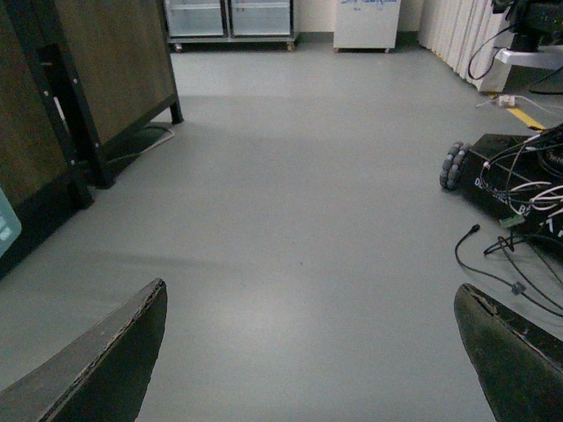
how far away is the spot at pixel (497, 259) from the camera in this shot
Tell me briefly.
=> Its depth is about 891 millimeters.
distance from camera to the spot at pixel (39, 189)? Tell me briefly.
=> It's about 948 millimeters away.
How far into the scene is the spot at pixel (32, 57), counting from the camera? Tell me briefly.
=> The camera is 908 millimeters from the spot at pixel (32, 57).
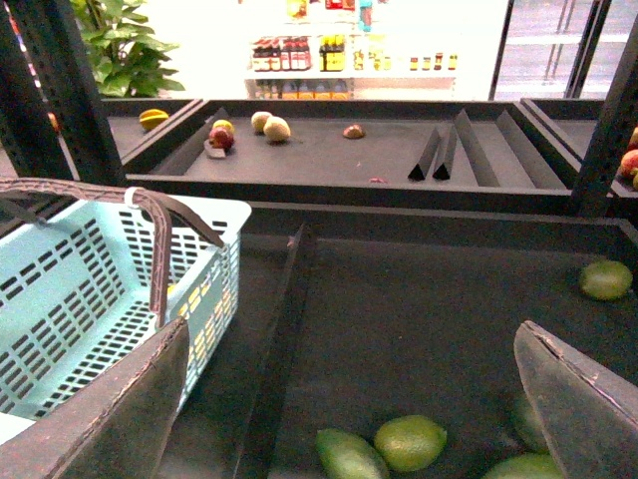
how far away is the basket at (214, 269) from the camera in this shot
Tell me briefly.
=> Its depth is about 511 millimeters.
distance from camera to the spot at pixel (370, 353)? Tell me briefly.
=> It's about 596 millimeters away.
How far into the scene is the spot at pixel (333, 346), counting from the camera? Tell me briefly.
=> The camera is 609 millimeters from the spot at pixel (333, 346).
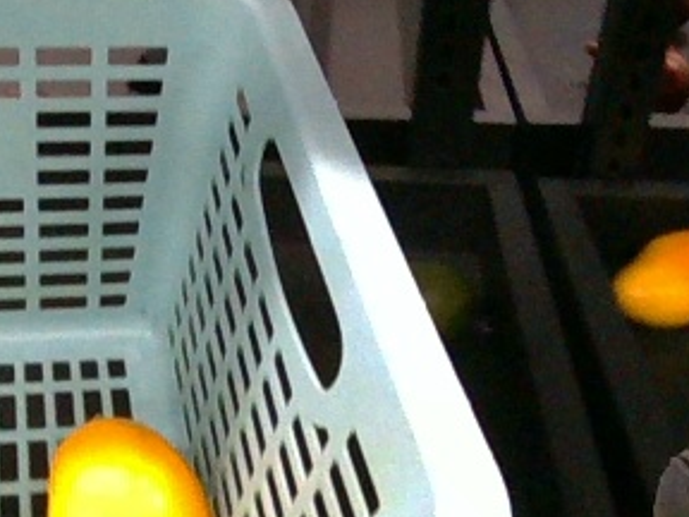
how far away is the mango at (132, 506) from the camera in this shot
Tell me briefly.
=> Its depth is about 355 millimeters.
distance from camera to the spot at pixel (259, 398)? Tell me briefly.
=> It's about 344 millimeters away.
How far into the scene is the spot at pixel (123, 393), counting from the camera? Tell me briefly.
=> The camera is 451 millimeters from the spot at pixel (123, 393).
